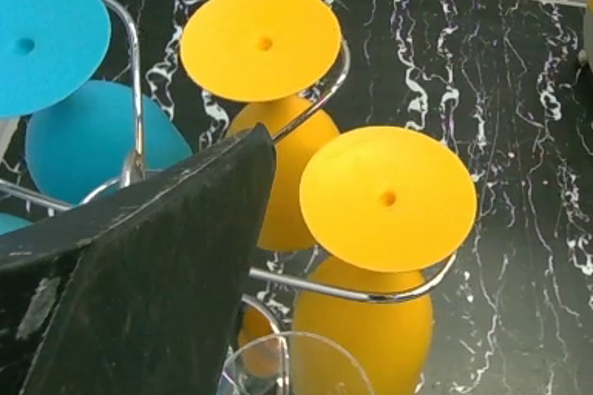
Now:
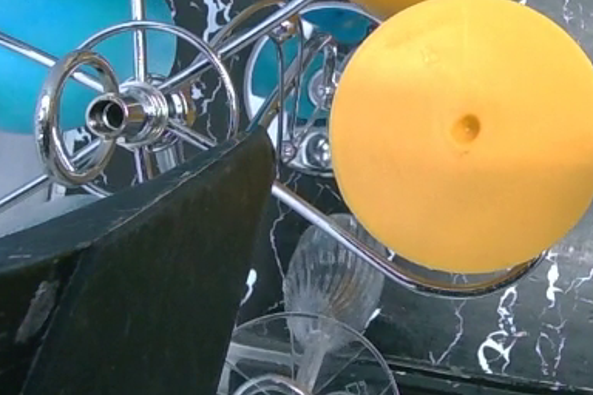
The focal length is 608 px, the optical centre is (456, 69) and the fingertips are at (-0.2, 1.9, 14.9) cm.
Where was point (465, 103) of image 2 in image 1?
[385, 185]
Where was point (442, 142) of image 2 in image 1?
[373, 207]
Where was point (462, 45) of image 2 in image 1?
[377, 154]
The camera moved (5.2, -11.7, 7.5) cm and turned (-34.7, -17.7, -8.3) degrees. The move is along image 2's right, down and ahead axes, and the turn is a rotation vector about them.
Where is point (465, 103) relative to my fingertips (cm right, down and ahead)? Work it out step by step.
In image 1: (385, 185)
Lens distortion: small
Without the rotation = (385, 185) rotated by (34.7, 17.7, 8.3) degrees = (594, -201)
Disparity in y = -201 − 103 = -304 px
Pixels from centre = -201 − 69 = -270 px
Depth = (focal length × move down − pixels from centre × move ahead) ÷ disparity = (608 × (-11.7) − (-270) × 7.5) ÷ (-304) = (-7113.6 − (-2025)) ÷ (-304) = -5088.6 ÷ (-304) = 16.7 cm
Right of the camera = (x − centre x) × depth ÷ focal length = (465 − 456) × 16.7 ÷ 608 = 0.2 cm
Down from the camera = (y − centre y) × depth ÷ focal length = (103 − 69) × 16.7 ÷ 608 = 0.9 cm
Offset = (right, down, depth) − fingertips = (0.2, 0.9, 16.7) − (-0.2, 1.9, 14.9) = (0.4, -1.0, 1.8) cm
If I closed now, would that point be between the fingertips? no
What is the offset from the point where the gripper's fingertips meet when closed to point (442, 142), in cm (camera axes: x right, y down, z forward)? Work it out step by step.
In image 1: (373, 207)
Lens distortion: small
Without the rotation = (373, 207) rotated by (34.7, 17.7, 8.3) degrees = (577, -178)
Disparity in y = -178 − 142 = -320 px
Pixels from centre = -178 − 69 = -247 px
Depth = (focal length × move down − pixels from centre × move ahead) ÷ disparity = (608 × (-11.7) − (-247) × 7.5) ÷ (-320) = (-7113.6 − (-1852.5)) ÷ (-320) = -5261.1 ÷ (-320) = 16.4 cm
Right of the camera = (x − centre x) × depth ÷ focal length = (442 − 456) × 16.4 ÷ 608 = -0.4 cm
Down from the camera = (y − centre y) × depth ÷ focal length = (142 − 69) × 16.4 ÷ 608 = 2.0 cm
Offset = (right, down, depth) − fingertips = (-0.4, 2.0, 16.4) − (-0.2, 1.9, 14.9) = (-0.2, 0.1, 1.5) cm
If I closed now, would that point be between the fingertips? maybe
